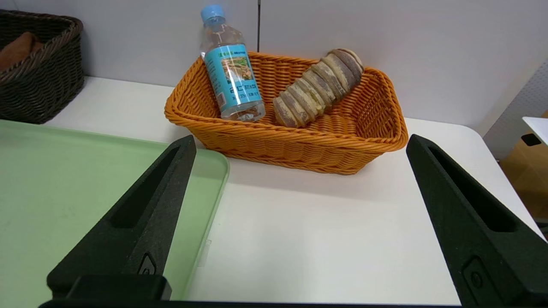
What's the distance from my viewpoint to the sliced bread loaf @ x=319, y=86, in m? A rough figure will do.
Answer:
I'd estimate 0.40 meters.
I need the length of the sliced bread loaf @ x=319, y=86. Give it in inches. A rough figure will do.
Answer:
I'd put the sliced bread loaf @ x=319, y=86 at 6 inches.
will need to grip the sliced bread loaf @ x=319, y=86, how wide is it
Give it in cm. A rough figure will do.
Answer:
roughly 6 centimeters
